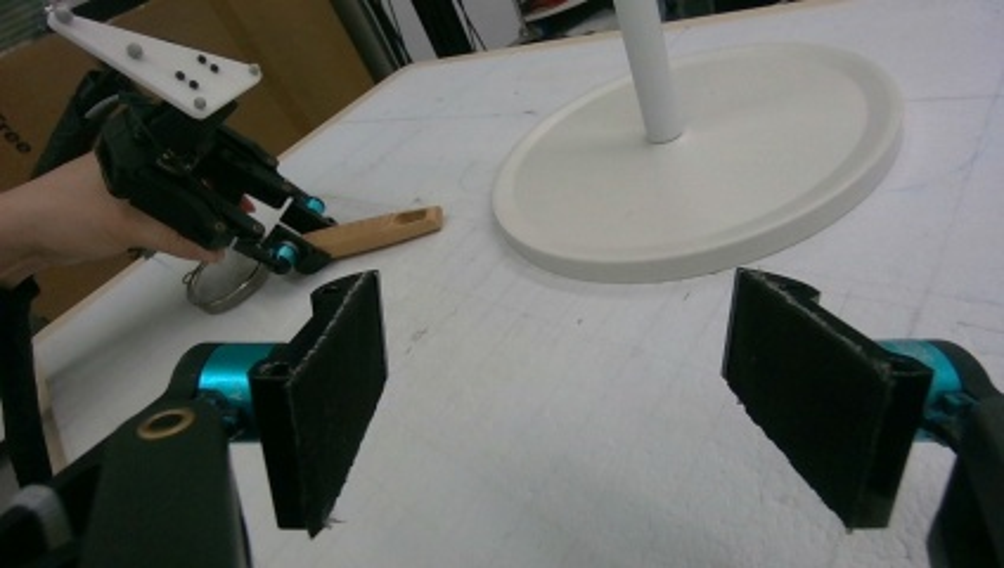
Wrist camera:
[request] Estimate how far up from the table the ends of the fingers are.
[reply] 3.1 inches
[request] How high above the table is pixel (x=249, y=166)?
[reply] 2.9 inches
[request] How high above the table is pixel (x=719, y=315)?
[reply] 0.0 inches
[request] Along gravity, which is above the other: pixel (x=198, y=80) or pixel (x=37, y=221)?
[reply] Pixel (x=198, y=80)
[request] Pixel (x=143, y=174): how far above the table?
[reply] 4.2 inches
